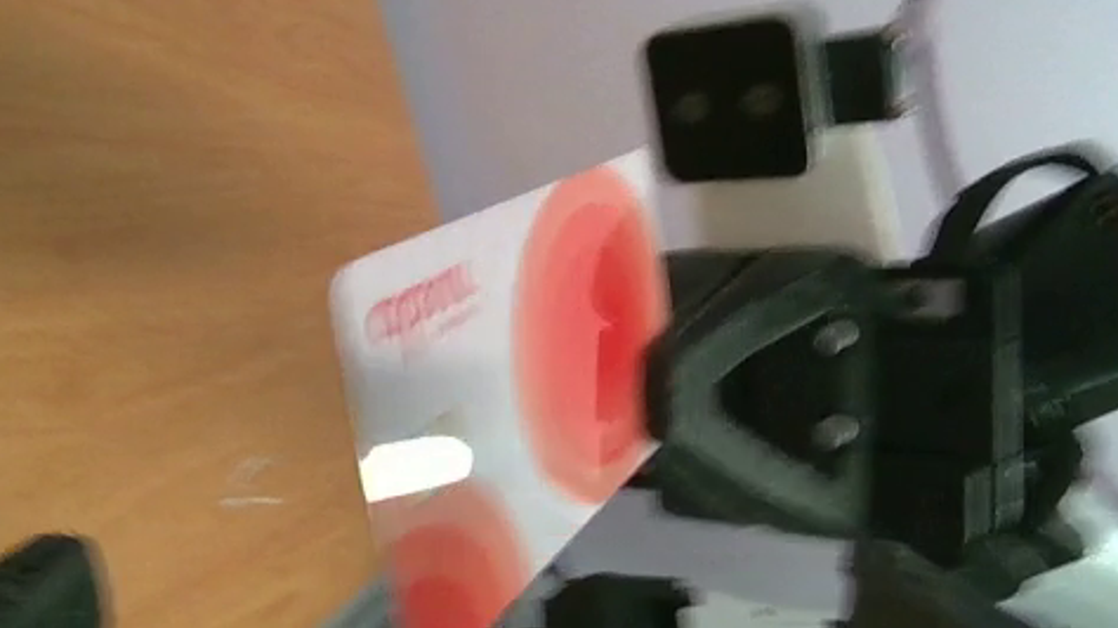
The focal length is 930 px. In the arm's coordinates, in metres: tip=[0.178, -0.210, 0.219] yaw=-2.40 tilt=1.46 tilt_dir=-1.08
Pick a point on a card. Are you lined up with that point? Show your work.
Card: pixel (496, 334)
Going straight down, the gripper lands: left of the image
Offset right in the image ≈ 0.003 m
Offset up in the image ≈ 0.038 m
Image right, in the arm's axes = (cos(yaw), sin(yaw)) = (cos(-2.40), sin(-2.40)) = (-0.737, -0.675)
Image up, in the arm's axes = (-sin(yaw), cos(yaw)) = (0.675, -0.737)
Move = offset right × image right + offset up × image up = 0.003 × (-0.737, -0.675) + 0.038 × (0.675, -0.737) = (0.023, -0.030) m
New position = tip + move = (0.178, -0.210) + (0.023, -0.030) = (0.201, -0.240) m
Distance to move = √(0.023² + (-0.030)²) = 0.038 m
Lined up (within 0.02 m)? 0.038 ≥ 0.02, so no
